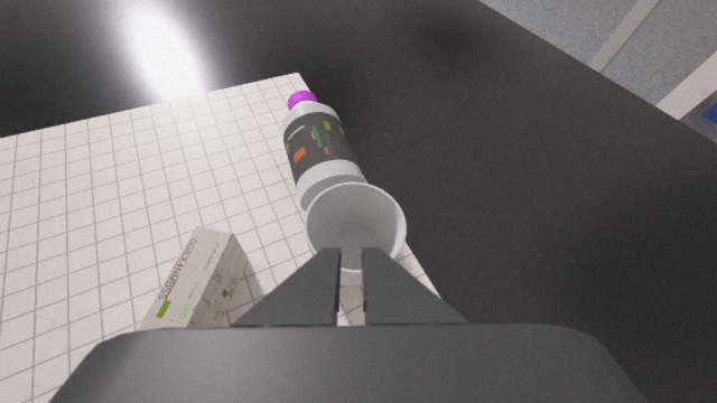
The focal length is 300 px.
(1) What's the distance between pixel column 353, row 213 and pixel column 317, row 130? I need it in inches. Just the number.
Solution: 3
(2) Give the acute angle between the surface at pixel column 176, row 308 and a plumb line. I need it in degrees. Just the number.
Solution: 90
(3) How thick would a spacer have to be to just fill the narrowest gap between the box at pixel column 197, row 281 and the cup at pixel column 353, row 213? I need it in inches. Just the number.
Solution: 2
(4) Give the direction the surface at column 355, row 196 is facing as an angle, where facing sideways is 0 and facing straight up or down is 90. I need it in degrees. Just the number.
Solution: 7
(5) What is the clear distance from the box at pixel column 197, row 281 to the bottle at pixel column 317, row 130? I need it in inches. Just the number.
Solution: 2
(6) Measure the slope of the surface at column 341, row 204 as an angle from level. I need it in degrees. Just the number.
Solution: 81
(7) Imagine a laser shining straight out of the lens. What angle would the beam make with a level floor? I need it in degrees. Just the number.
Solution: 57
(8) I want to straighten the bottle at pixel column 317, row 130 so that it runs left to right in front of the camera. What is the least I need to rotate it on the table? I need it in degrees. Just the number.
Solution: 72
